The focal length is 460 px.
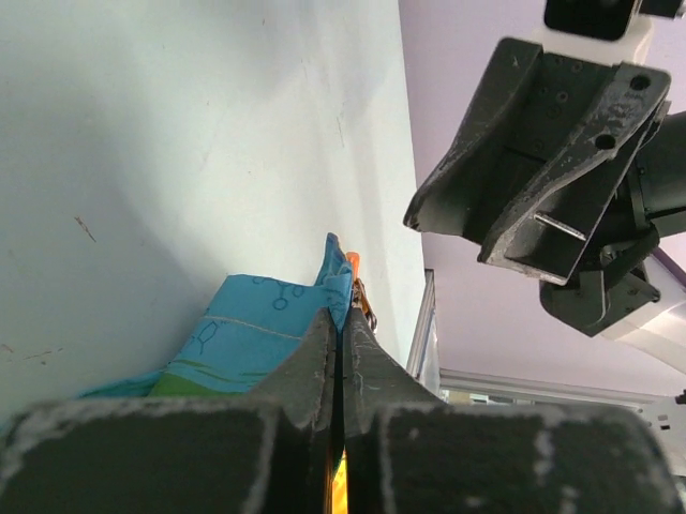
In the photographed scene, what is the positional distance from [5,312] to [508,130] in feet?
0.692

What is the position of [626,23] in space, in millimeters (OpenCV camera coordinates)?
(133, -110, 213)

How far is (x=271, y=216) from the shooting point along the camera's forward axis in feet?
0.832

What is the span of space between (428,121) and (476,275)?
293 mm

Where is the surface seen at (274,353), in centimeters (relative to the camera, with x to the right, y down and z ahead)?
(-2.2, 3.1, 14.9)

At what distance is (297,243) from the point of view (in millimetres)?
288

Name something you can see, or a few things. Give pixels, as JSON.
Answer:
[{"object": "orange zipper strip", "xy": [354, 262]}]

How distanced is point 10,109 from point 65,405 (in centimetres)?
11.7

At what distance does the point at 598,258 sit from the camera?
292mm

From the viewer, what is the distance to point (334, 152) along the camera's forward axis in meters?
0.343

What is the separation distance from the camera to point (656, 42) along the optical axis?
50.6cm

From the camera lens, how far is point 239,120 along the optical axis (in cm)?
22.0

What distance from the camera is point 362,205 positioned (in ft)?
1.363

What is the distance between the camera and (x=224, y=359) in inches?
6.09

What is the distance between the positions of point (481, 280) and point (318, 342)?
73.0 cm

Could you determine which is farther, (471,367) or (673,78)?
(471,367)

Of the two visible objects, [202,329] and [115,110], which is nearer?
[115,110]

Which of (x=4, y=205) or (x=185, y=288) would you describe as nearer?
(x=4, y=205)
